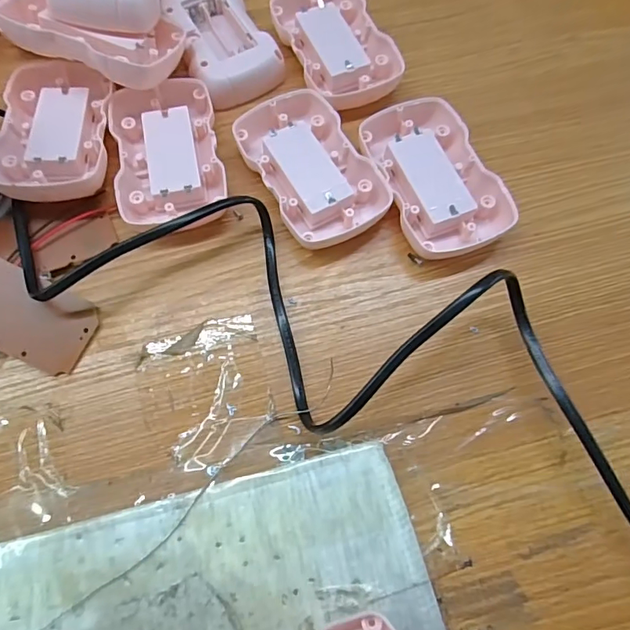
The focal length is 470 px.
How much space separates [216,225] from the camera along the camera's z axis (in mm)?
244

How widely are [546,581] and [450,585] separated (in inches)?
1.54

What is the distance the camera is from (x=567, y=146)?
266mm

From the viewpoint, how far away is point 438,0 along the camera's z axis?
11.81 inches

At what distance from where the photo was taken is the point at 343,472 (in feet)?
0.659

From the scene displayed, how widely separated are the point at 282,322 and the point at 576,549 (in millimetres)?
156

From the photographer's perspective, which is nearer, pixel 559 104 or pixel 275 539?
pixel 275 539

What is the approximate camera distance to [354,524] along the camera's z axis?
0.639 ft

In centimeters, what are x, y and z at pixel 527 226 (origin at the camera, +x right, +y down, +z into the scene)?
(11.2, -4.7, 25.0)

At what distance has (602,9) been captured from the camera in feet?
0.982

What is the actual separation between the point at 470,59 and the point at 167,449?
279mm

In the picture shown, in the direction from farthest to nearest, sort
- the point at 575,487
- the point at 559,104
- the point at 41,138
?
the point at 559,104
the point at 41,138
the point at 575,487

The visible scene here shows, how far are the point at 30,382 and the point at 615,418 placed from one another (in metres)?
0.268

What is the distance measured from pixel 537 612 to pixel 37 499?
0.685ft

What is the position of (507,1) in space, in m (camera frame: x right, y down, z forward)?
(0.124, -0.202, 0.301)

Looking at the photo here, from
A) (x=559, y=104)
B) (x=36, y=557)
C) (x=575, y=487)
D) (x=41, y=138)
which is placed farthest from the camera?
(x=559, y=104)

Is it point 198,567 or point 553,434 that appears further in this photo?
point 553,434

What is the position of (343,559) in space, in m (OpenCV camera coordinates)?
(0.011, 0.097, 0.190)

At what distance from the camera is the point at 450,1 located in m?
0.299

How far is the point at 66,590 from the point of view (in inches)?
7.22

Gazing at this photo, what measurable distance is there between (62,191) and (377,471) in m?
0.200

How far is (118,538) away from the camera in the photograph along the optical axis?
19.0cm

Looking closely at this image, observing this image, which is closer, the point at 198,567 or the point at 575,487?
the point at 198,567
